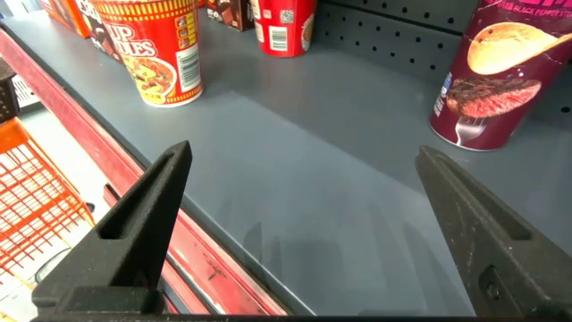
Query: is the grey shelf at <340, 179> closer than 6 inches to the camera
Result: Nope.
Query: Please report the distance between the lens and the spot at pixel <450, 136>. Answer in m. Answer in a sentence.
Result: The spot at pixel <450, 136> is at a depth of 0.23 meters.
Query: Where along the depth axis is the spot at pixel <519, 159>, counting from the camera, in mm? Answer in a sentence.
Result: Seen from the camera, the spot at pixel <519, 159> lies at a depth of 223 millimeters.
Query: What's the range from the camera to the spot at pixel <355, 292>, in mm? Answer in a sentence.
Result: The distance from the camera to the spot at pixel <355, 292> is 155 millimeters.
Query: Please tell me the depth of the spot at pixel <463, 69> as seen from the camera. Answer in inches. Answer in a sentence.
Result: The distance from the camera to the spot at pixel <463, 69> is 8 inches.
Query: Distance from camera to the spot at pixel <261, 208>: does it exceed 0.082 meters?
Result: Yep.
